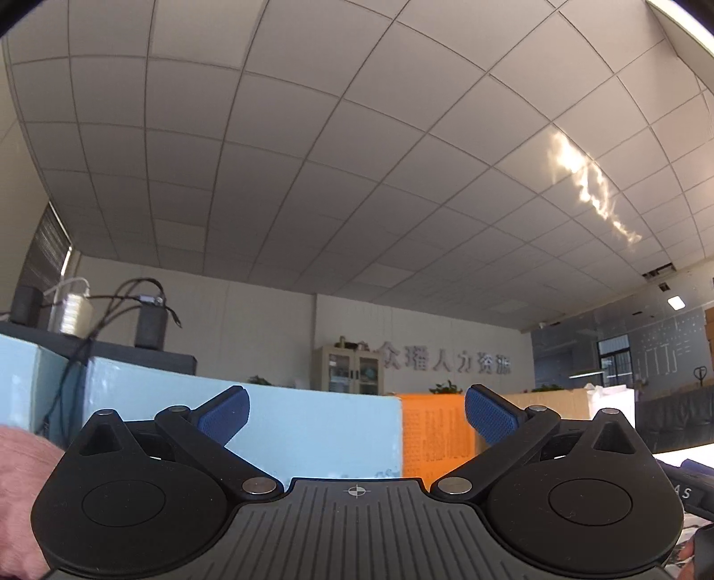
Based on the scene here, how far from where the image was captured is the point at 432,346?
4.996 m

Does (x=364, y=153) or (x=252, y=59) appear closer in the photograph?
(x=252, y=59)

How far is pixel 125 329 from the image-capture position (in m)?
3.235

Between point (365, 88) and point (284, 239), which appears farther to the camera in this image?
point (284, 239)

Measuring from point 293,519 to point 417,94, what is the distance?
2034 millimetres

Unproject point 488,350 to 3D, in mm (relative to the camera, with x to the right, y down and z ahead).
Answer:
(2271, 739, 5472)

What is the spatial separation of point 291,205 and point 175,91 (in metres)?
1.389

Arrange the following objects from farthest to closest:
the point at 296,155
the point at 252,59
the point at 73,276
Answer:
1. the point at 73,276
2. the point at 296,155
3. the point at 252,59

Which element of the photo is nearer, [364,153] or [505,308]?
[364,153]

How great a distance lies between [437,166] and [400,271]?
1721 mm

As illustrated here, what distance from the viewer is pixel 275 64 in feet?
4.602

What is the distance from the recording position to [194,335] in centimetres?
363.6

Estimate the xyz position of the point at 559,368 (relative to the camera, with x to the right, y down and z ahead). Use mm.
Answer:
(4001, 1215, 5686)

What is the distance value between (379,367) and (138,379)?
399.3 cm

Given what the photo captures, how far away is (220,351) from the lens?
3.716 metres

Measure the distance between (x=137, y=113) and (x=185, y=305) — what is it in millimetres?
2567

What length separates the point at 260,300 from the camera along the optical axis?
4.128 metres

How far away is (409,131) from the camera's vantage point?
74.44 inches

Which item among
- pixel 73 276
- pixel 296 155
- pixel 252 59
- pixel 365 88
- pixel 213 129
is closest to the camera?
pixel 252 59

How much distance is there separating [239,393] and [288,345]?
409.0cm

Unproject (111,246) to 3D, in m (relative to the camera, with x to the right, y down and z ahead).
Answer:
(-2.888, -0.710, 3.093)

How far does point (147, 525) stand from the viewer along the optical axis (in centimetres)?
4.1

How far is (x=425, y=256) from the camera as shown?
11.342 ft
